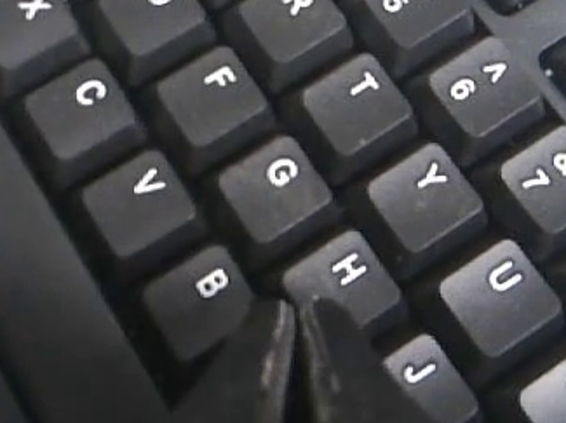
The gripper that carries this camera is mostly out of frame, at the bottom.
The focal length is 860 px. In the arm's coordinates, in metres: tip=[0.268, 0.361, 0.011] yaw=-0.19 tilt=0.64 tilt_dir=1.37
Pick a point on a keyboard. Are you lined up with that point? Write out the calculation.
Keyboard: at (485, 127)
Going straight down, the gripper lands at: (294, 407)
Offset right in the picture ≈ 0.031 m
Offset up in the picture ≈ 0.043 m
Picture right, in the arm's axes = (cos(yaw), sin(yaw)) = (cos(-0.19), sin(-0.19)) = (0.982, -0.189)
Picture up, in the arm's axes = (-sin(yaw), cos(yaw)) = (0.189, 0.982)
Move = offset right * picture right + offset up * picture up = 0.031 * (0.982, -0.189) + 0.043 * (0.189, 0.982) = (0.039, 0.036) m
Goal = tip + move = (0.268, 0.361) + (0.039, 0.036) = (0.307, 0.397) m
Length of the move = sqrt(0.039^2 + 0.036^2) = 0.053 m
Lined up (within 0.02 m)? 0.053 >= 0.02, so no
